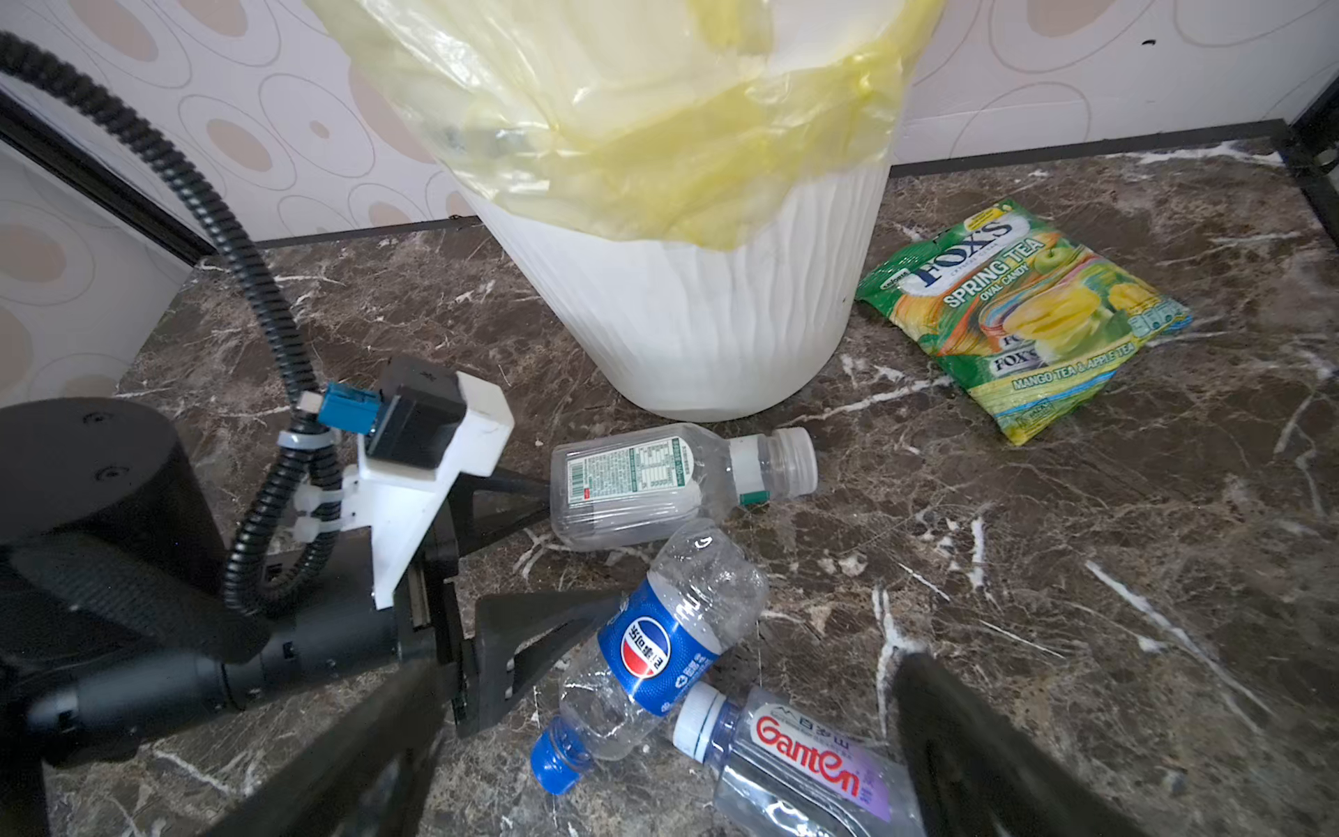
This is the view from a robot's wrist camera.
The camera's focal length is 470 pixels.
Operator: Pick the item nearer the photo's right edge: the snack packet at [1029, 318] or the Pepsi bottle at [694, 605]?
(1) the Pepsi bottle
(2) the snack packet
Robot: (2)
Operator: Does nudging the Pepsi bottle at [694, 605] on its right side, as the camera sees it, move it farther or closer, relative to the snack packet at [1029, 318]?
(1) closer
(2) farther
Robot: (2)
